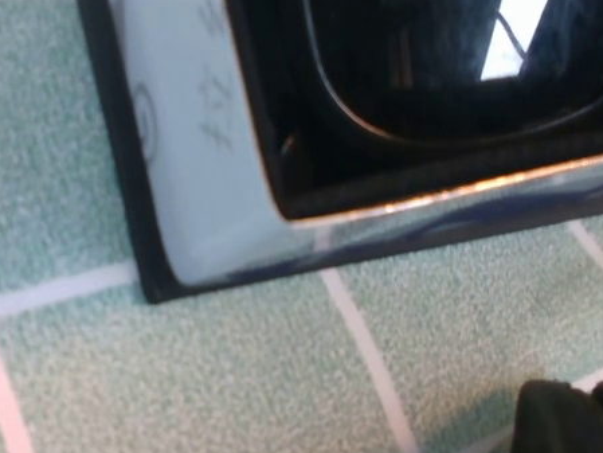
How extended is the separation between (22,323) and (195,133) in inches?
1.28

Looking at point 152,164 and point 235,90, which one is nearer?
point 235,90

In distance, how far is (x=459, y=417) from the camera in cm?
12.1

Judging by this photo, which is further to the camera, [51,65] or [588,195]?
[588,195]

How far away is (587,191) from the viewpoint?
4.91 inches

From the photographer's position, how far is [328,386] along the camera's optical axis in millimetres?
113

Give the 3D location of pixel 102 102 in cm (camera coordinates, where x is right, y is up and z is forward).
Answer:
(-2.7, 1.7, 11.1)

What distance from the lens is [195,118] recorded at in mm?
89

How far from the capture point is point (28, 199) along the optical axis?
10.3 cm

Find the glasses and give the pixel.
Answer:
(477,63)

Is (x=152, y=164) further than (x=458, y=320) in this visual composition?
No

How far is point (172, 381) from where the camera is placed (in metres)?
0.104

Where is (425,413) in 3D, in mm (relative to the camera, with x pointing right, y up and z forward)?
(18, -27, 118)

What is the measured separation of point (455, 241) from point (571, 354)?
27 millimetres

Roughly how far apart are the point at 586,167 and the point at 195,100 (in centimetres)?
4.8

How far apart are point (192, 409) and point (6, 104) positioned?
46 mm

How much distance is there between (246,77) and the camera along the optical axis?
7.9 centimetres

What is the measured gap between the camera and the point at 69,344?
10.0 cm
